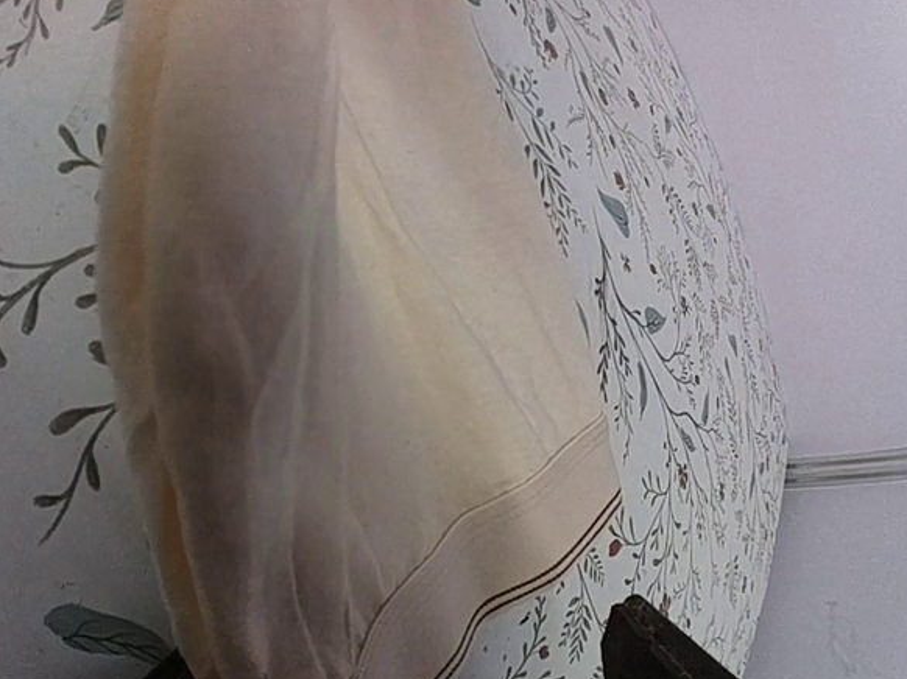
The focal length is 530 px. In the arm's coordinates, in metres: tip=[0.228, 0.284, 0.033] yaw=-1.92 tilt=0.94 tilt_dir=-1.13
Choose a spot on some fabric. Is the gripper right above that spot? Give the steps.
Fabric: at (348, 346)
Spot straight below the gripper: (353, 603)
Error right in the image ≈ -0.001 m
Error up in the image ≈ 0.059 m
Image right, in the arm's axes = (cos(yaw), sin(yaw)) = (cos(-1.92), sin(-1.92)) = (-0.342, -0.940)
Image up, in the arm's axes = (-sin(yaw), cos(yaw)) = (0.940, -0.342)
Move = error right · image right + error up · image up = -0.001 · (-0.342, -0.940) + 0.059 · (0.940, -0.342) = (0.056, -0.019) m
Goal = tip + move = (0.228, 0.284) + (0.056, -0.019) = (0.284, 0.265) m
Distance to move = √(0.056² + (-0.019)²) = 0.059 m
Lined up (within 0.02 m)? 0.059 ≥ 0.02, so no
